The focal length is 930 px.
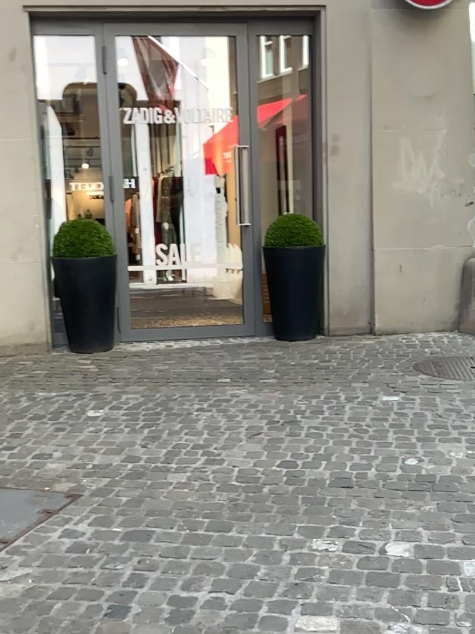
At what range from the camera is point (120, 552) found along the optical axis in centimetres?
319

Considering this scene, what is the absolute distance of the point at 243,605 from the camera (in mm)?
2767

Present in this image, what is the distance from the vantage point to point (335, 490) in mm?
3682

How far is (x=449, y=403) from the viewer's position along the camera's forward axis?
15.9ft

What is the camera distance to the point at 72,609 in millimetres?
2780

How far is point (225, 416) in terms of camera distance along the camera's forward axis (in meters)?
4.72

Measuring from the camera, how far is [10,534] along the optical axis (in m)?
3.38

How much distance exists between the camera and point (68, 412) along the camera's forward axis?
16.0ft

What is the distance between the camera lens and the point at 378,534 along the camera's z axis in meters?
3.24
